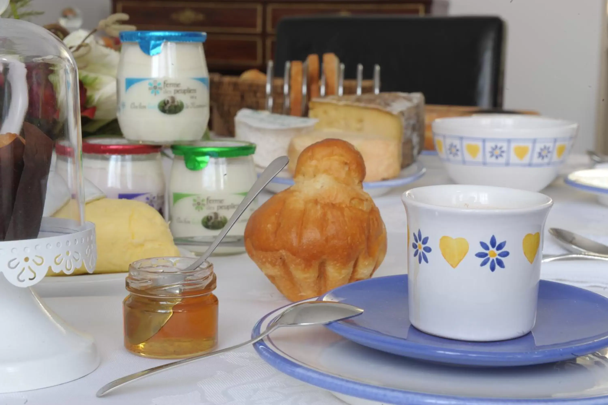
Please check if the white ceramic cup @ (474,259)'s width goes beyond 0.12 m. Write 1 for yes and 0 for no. 0
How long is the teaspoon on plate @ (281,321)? Around 0.154 m
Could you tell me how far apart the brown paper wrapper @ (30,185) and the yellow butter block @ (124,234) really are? Around 0.144 m
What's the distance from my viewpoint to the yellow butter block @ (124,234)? Around 0.765 m
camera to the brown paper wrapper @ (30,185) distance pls Around 0.628 m
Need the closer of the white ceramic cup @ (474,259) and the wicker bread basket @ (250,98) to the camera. The white ceramic cup
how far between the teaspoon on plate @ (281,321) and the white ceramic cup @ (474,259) Around 0.112 m
